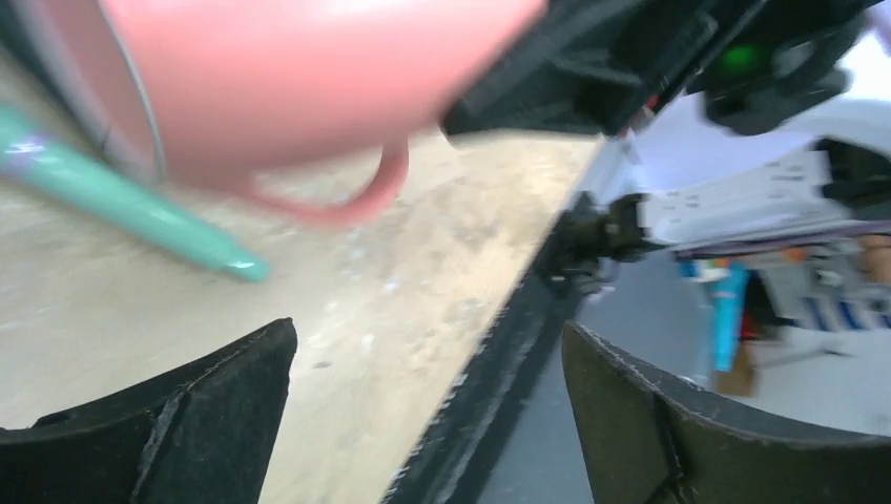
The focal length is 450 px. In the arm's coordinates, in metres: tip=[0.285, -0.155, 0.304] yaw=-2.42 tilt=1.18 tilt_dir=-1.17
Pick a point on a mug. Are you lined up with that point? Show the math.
Mug: at (305, 84)
Going straight down, the gripper lands at: (221, 347)
Gap right in the image ~ -0.059 m (measured in the arm's xy plane; from this camera angle, the point appears right of the landing spot)
Gap up in the image ~ 0.047 m
Image right, in the arm's axes = (cos(yaw), sin(yaw)) = (cos(-2.42), sin(-2.42)) = (-0.751, -0.661)
Image up, in the arm's axes = (-sin(yaw), cos(yaw)) = (0.661, -0.751)
Move = gap right * image right + gap up * image up = -0.059 * (-0.751, -0.661) + 0.047 * (0.661, -0.751) = (0.075, 0.004) m
New position = tip + move = (0.285, -0.155) + (0.075, 0.004) = (0.360, -0.151) m
Length of the move = sqrt(0.075**2 + 0.004**2) = 0.075 m
Lined up (within 0.02 m)? 0.075 >= 0.02, so no
